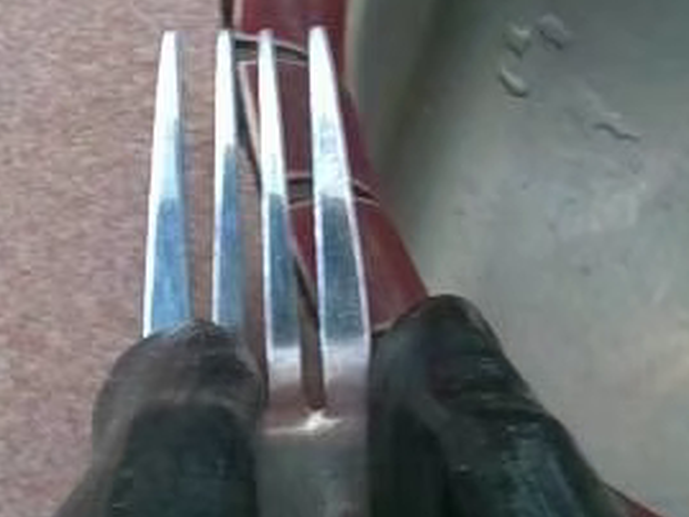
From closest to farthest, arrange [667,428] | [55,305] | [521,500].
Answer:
[521,500] → [55,305] → [667,428]

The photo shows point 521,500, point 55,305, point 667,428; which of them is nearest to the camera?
point 521,500

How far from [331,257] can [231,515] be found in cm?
4.7

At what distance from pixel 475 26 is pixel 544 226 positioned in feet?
0.214

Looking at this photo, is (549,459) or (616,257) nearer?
(549,459)

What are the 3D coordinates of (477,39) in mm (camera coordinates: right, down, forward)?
(39, -66, 323)

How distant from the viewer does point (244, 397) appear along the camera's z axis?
89 millimetres

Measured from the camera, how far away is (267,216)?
0.108 metres

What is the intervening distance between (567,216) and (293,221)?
211 millimetres

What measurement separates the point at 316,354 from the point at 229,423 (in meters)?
0.030

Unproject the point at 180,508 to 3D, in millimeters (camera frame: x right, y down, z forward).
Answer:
(-11, 16, 65)

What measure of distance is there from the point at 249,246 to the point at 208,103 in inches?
0.77

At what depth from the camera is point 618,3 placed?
0.338 metres

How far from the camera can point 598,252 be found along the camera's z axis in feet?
1.004

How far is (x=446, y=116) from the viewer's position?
0.312 meters

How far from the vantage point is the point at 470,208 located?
1.007 feet

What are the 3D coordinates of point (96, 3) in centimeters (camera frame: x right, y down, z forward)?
(-3.1, -3.1, 12.5)

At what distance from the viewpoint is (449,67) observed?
315 mm

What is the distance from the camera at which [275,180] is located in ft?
0.361

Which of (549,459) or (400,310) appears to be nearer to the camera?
(549,459)

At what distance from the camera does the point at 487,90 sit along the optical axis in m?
0.321

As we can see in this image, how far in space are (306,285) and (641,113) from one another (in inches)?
9.40
